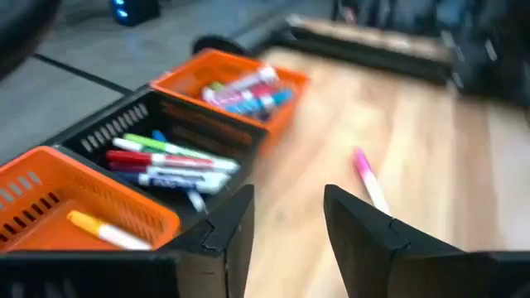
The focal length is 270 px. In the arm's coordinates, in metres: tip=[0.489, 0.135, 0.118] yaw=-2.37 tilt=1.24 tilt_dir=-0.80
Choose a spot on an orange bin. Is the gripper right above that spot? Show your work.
Orange bin: at (50, 185)
Where the gripper would land: below the image
Gap right in the image ≈ -0.199 m
Gap up in the image ≈ 0.087 m
Image right, in the arm's axes = (cos(yaw), sin(yaw)) = (cos(-2.37), sin(-2.37)) = (-0.717, -0.697)
Image up, in the arm's axes = (-sin(yaw), cos(yaw)) = (0.697, -0.717)
Move = gap right × image right + gap up × image up = -0.199 × (-0.717, -0.697) + 0.087 × (0.697, -0.717) = (0.203, 0.076) m
Goal = tip + move = (0.489, 0.135) + (0.203, 0.076) = (0.692, 0.211) m
Distance to move = √(0.203² + 0.076²) = 0.217 m
Lined up (within 0.02 m)? 0.217 ≥ 0.02, so no
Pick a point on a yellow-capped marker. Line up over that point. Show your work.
Yellow-capped marker: at (111, 234)
Where the gripper would land: below the image
Gap right in the image ≈ -0.136 m
Gap up in the image ≈ 0.050 m
Image right, in the arm's axes = (cos(yaw), sin(yaw)) = (cos(-2.37), sin(-2.37)) = (-0.717, -0.697)
Image up, in the arm's axes = (-sin(yaw), cos(yaw)) = (0.697, -0.717)
Move = gap right × image right + gap up × image up = -0.136 × (-0.717, -0.697) + 0.050 × (0.697, -0.717) = (0.132, 0.059) m
Goal = tip + move = (0.489, 0.135) + (0.132, 0.059) = (0.621, 0.194) m
Distance to move = √(0.132² + 0.059²) = 0.145 m
Lined up to begin with (within 0.02 m)? 0.145 ≥ 0.02, so no
